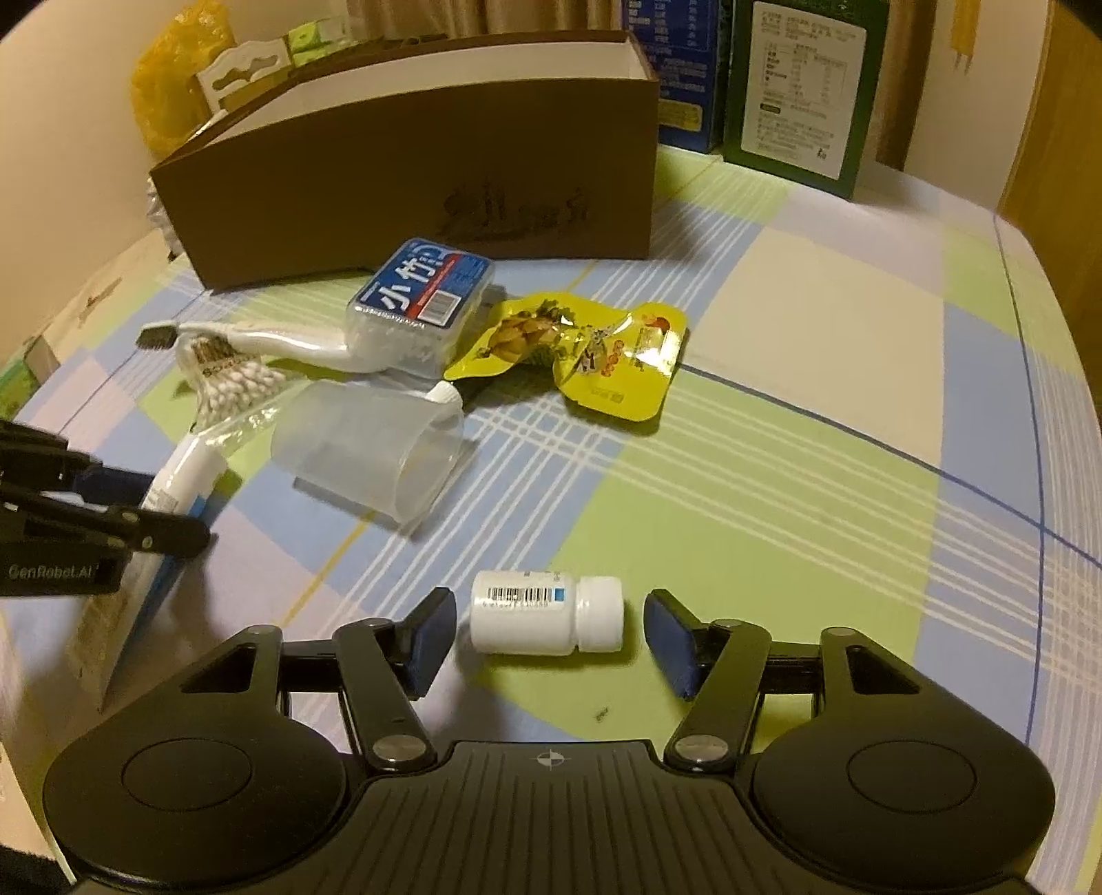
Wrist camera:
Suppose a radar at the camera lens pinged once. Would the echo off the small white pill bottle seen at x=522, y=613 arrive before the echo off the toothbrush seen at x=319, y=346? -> yes
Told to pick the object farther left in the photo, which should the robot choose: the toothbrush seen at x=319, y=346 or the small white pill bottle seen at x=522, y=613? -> the toothbrush
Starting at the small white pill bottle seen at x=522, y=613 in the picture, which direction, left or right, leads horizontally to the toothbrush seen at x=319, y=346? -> left
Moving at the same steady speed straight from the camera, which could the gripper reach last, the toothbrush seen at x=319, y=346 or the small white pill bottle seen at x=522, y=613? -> the toothbrush
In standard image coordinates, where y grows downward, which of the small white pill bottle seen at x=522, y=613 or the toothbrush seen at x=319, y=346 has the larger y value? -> the small white pill bottle
